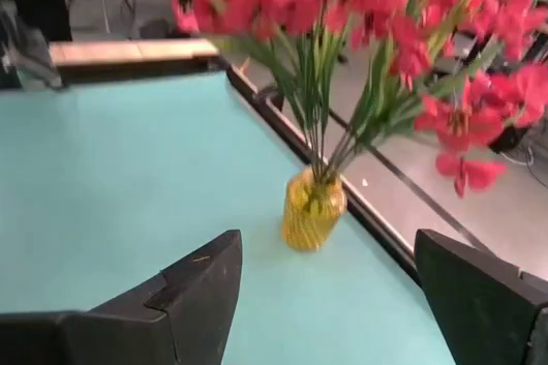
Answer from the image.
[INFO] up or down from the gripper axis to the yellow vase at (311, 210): down
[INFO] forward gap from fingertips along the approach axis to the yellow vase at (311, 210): 24.7 centimeters
